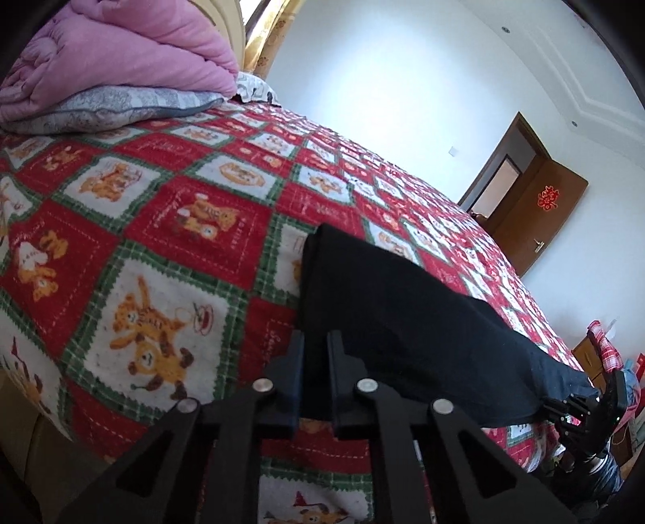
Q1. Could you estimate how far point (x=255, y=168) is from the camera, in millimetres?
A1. 262 millimetres

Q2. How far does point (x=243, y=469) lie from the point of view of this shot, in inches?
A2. 1.7 inches

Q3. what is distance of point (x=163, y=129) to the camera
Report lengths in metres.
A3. 0.246 metres

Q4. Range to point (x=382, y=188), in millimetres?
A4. 545 millimetres

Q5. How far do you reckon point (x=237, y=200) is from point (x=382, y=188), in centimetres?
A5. 43.8 centimetres

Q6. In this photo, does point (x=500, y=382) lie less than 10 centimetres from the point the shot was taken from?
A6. no

